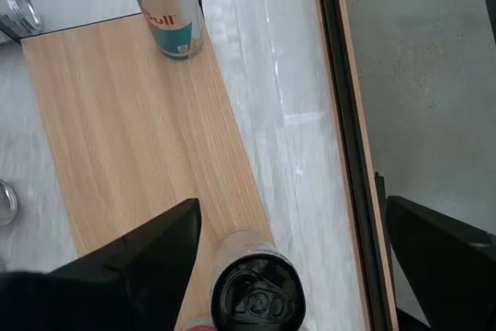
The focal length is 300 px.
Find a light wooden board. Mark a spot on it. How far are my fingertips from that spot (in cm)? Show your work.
Where the fingertips would meet: at (291, 216), depth ≈ 10.9 cm
Light wooden board: at (146, 145), depth ≈ 32.2 cm
Ahead = object depth - fingertip depth = 32.2 - 10.9 = 21.3 cm
Right of the fingertips ≈ -13.6 cm
Down from the fingertips ≈ -4.0 cm
Distance = √(ahead² + right² + down²) = √(21.3² + (-13.6)² + (-4.0)²) = 25.6 cm
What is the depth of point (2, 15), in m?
0.31
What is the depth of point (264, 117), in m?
0.39
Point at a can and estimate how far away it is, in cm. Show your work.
Location: (258, 302)
Edges: (213, 280), (299, 280)
Span in pixels = 299 - 213 = 86 px
Physical span ≈ 4.8 cm
Depth = focal length × physical span / span in pixels = 300 × 4.8 / 86 = 16.7 cm
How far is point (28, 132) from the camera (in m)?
0.35
